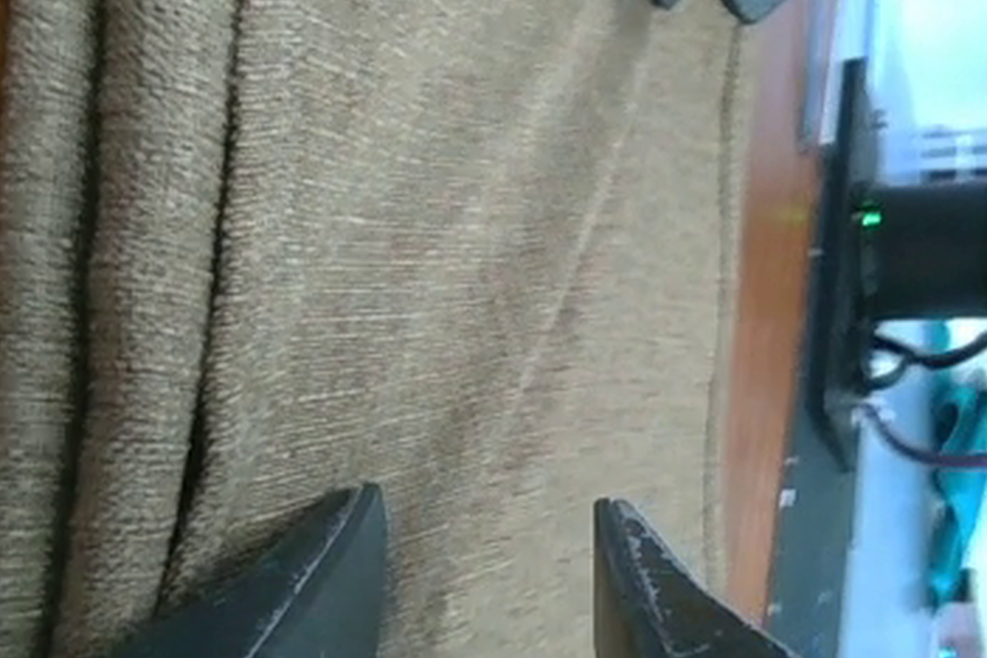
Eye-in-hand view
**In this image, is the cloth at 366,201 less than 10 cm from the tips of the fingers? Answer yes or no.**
yes

